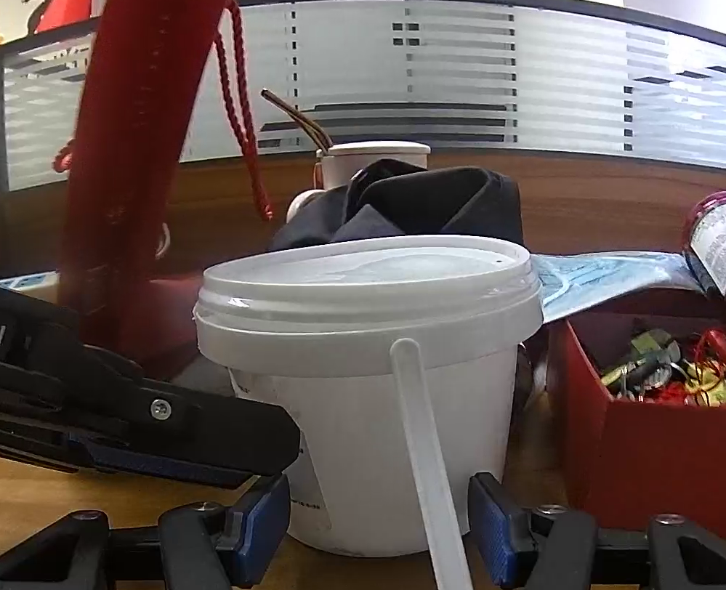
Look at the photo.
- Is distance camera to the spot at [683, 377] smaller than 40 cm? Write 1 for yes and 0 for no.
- 1
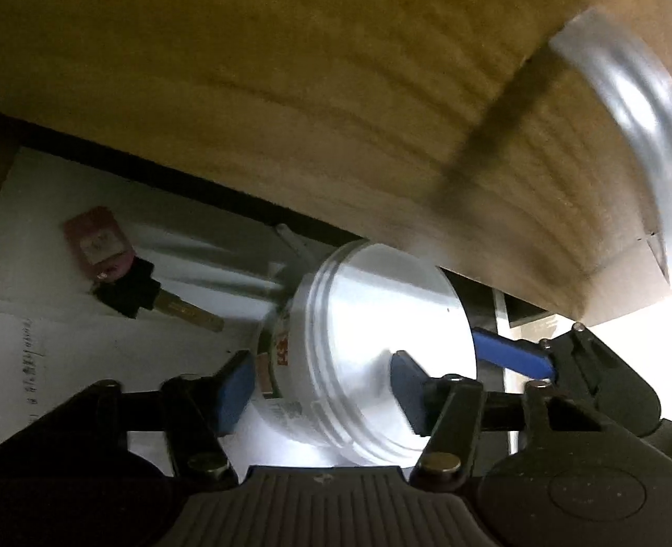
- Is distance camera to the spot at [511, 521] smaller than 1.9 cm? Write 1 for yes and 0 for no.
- 0
